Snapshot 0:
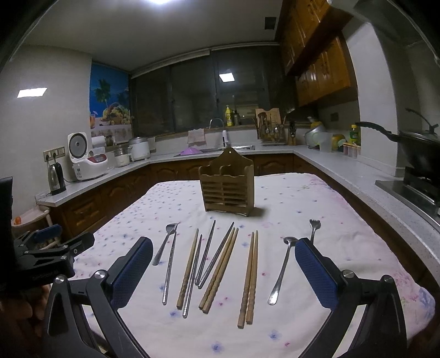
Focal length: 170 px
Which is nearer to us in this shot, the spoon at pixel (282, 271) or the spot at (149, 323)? It's the spot at (149, 323).
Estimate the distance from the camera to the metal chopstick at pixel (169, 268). I'd estimate 11.3 inches.
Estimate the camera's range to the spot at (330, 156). It's roughly 36.8 inches from the lens.
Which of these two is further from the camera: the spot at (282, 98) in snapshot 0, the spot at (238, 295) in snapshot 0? The spot at (282, 98) in snapshot 0 is the more distant one.
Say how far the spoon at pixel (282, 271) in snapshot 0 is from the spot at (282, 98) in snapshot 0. Roughly 83.7 inches.
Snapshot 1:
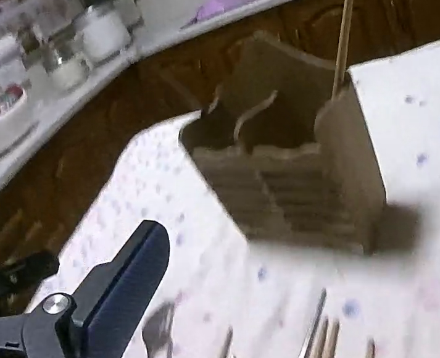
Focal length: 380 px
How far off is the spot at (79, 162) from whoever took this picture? I'd say 51.6 inches.
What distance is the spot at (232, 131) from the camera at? 14.2 inches or so.
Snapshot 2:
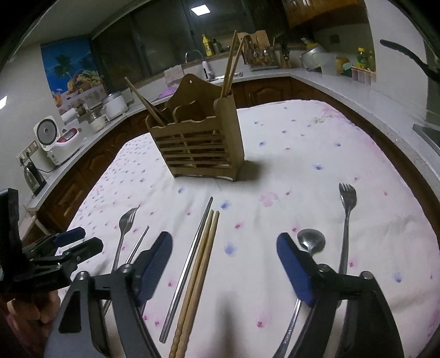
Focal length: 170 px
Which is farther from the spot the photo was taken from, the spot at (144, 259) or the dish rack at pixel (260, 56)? Looks like the dish rack at pixel (260, 56).
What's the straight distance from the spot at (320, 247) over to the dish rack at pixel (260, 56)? Best guess: 62.3 inches.
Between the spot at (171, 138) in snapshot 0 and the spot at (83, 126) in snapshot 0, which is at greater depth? The spot at (171, 138) in snapshot 0, it's more distant.
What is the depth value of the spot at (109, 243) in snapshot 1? I'd say 20.4 inches.
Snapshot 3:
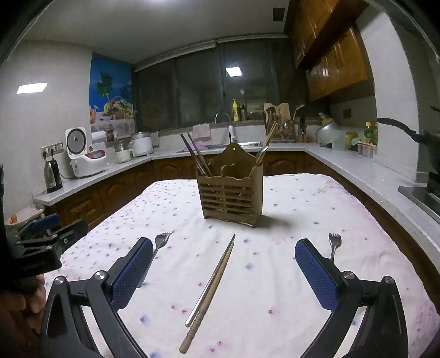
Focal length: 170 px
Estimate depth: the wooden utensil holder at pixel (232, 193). Estimated at 14.9 inches.
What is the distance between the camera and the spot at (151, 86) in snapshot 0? It's roughly 80.8 inches from the lens.
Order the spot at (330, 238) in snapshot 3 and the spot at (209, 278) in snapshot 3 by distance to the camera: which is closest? That would be the spot at (209, 278) in snapshot 3.
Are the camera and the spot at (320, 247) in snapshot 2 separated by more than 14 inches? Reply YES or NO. NO
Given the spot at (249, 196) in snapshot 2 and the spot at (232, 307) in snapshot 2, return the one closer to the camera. The spot at (232, 307) in snapshot 2 is the nearer one.
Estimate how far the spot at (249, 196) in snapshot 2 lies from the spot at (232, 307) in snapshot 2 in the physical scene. Looks like 6.2 inches.
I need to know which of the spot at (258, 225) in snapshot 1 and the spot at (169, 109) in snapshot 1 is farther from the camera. The spot at (169, 109) in snapshot 1 is more distant.
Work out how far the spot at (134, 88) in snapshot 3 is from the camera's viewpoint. Roughly 83.3 inches.
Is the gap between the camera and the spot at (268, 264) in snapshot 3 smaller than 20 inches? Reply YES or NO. YES
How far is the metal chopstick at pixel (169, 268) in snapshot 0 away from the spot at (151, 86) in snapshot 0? Best guess: 103.6 inches.
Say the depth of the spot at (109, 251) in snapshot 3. The depth is 12.0 inches.
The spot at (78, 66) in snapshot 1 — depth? 62.3 inches, roughly.
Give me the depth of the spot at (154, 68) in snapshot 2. Looks like 60.1 inches.
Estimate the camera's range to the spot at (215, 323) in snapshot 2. Close to 5.2 inches.
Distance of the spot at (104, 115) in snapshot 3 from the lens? It's roughly 64.7 inches from the lens.
